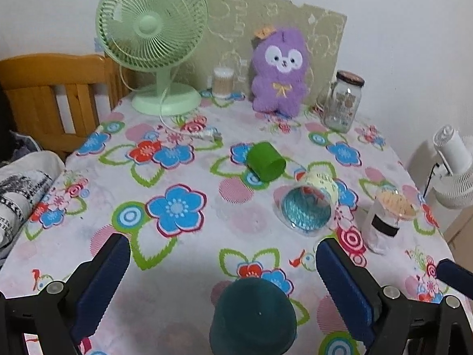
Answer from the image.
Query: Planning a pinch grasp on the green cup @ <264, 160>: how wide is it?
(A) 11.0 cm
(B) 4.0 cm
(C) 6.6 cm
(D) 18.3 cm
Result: C
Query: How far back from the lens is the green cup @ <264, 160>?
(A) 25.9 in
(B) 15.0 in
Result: B
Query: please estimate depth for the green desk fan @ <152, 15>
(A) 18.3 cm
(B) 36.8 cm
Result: B
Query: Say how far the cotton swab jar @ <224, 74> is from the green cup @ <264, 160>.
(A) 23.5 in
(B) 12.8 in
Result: B
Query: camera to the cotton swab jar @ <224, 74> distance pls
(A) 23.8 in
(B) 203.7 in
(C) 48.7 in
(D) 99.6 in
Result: A
